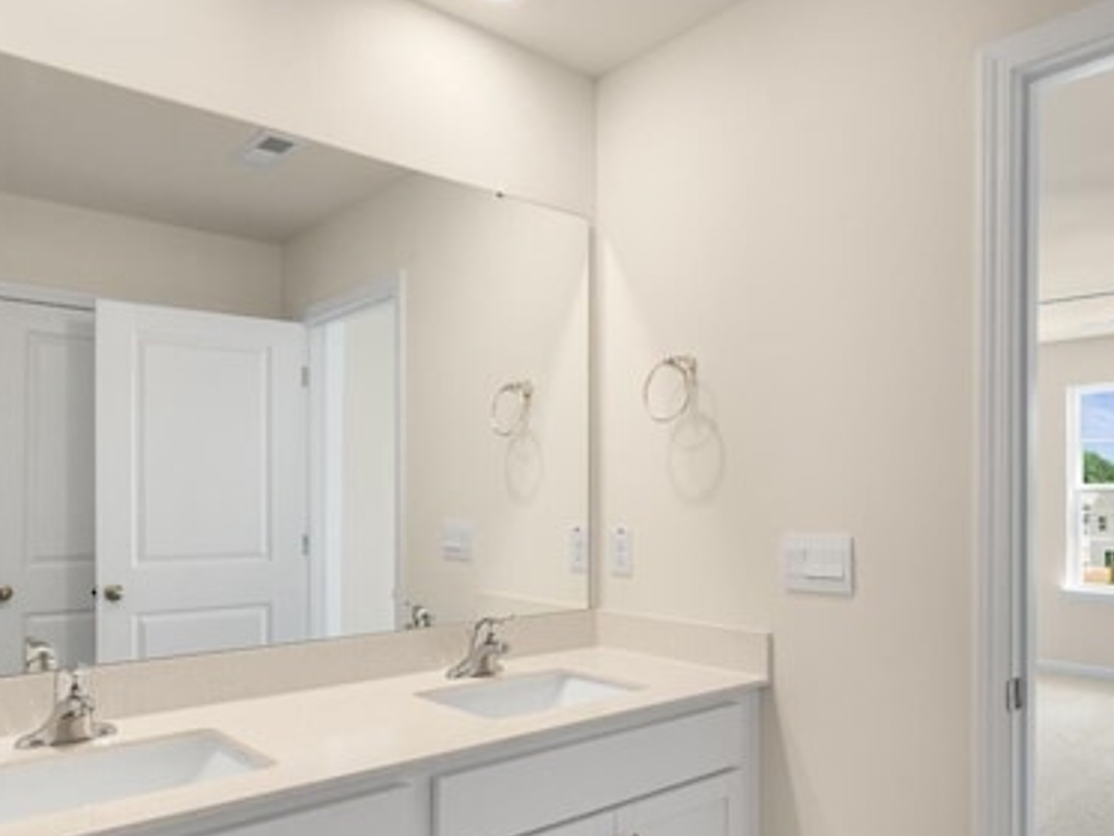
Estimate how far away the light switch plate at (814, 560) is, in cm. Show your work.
Endpoints: (782, 564), (854, 564)
Real size ≈ 15.7 cm
Size in pixels = 854 − 782 = 72 px
Focal length ≈ 890 px
Depth = focal length × real size ÷ size in pixels = 890 × 15.7 ÷ 72 = 194.1 cm
